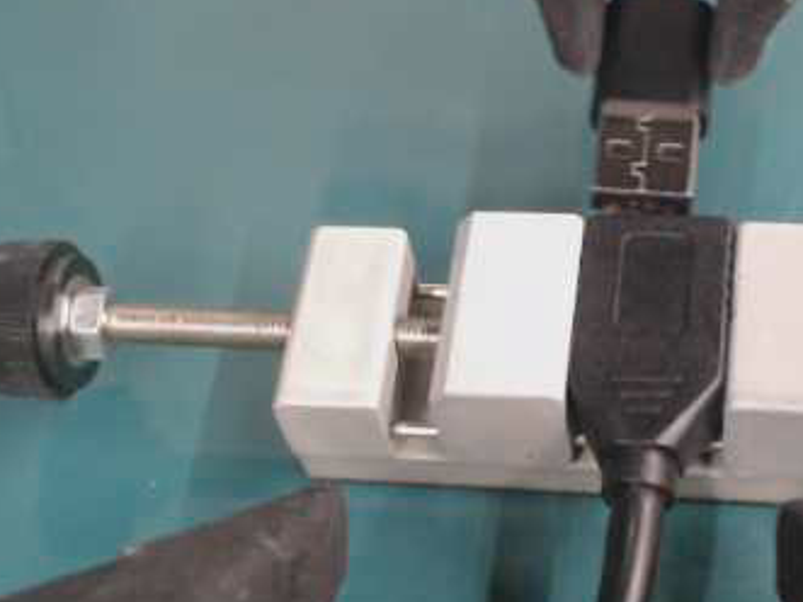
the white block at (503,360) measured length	3 centimetres.
